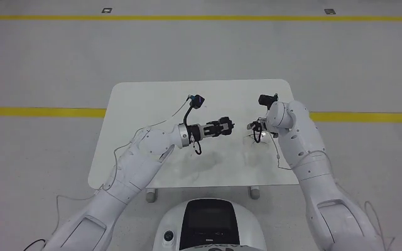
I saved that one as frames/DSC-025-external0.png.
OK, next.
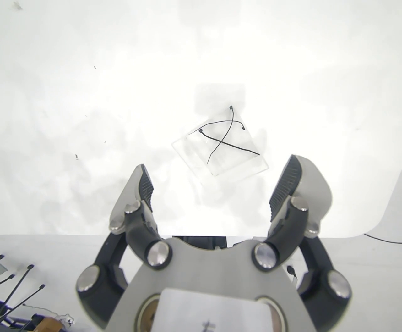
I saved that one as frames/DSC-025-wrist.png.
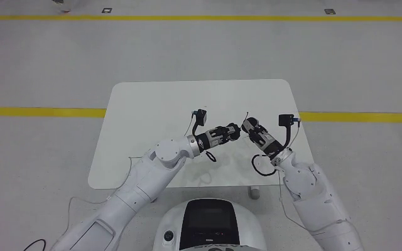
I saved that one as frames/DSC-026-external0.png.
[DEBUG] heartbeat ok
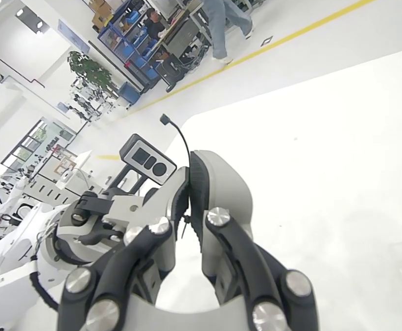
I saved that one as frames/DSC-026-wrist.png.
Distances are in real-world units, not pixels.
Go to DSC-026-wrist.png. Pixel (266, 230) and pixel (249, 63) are 2504 mm apart.
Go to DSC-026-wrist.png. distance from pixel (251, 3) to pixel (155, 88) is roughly 2368 mm
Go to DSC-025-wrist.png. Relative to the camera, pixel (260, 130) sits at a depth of 199 mm.
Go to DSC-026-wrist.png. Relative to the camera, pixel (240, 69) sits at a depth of 2548 mm.
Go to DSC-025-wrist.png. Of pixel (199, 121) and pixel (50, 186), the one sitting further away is pixel (50, 186).
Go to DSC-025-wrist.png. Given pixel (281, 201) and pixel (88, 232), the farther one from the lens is pixel (88, 232).
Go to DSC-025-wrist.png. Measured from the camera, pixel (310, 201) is 74 mm away.
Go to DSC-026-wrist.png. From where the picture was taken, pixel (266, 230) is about 365 mm away.
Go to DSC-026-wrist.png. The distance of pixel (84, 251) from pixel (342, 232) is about 306 mm.
